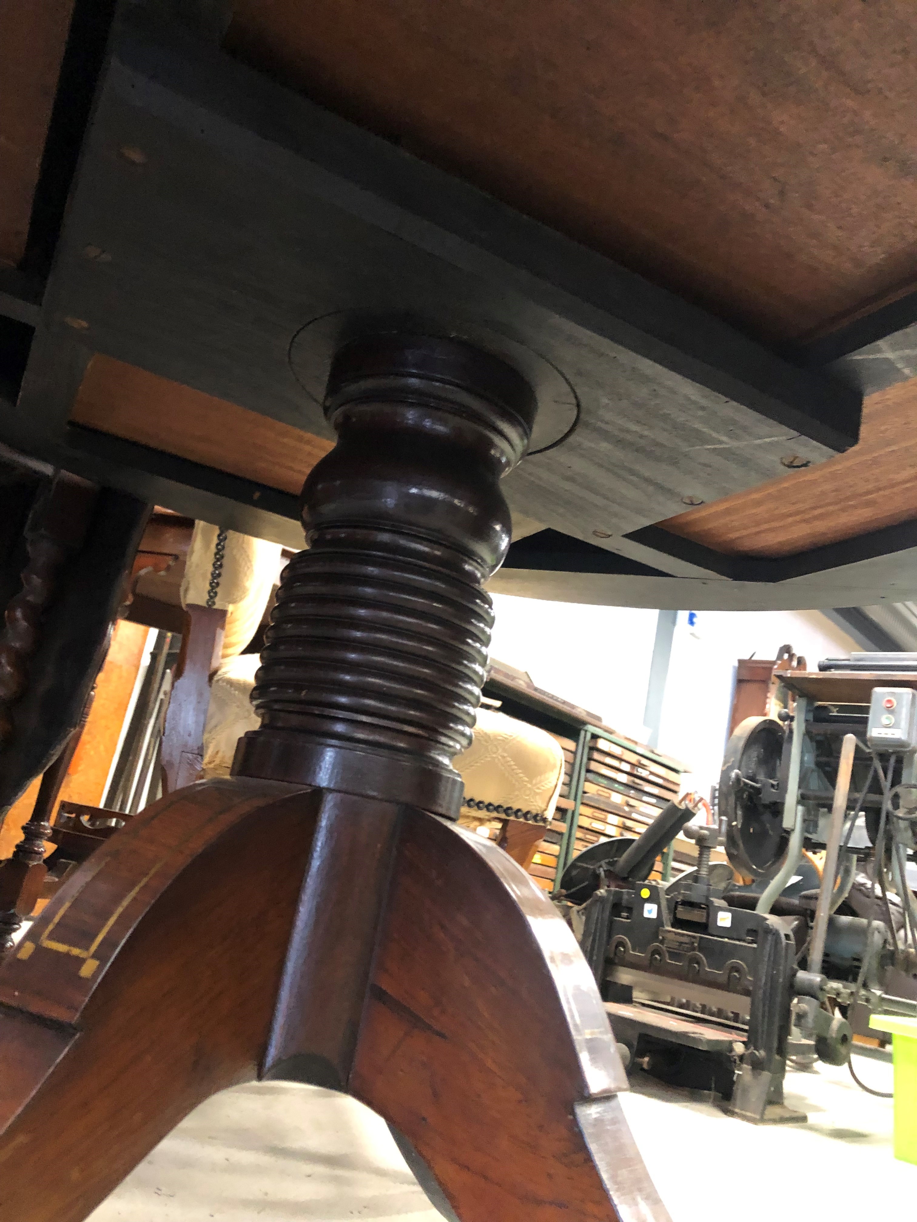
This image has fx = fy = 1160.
- If I'm looking through this camera, how far away is the round metal disc at pixel 748,800 in m?
= 3.757
- If I'm looking through this camera, how far away is point 363,41 in m?
= 0.885
- Based on this photo, what's the distance between point 635,123 and the round metal disc at pixel 748,800 in m?
= 3.134
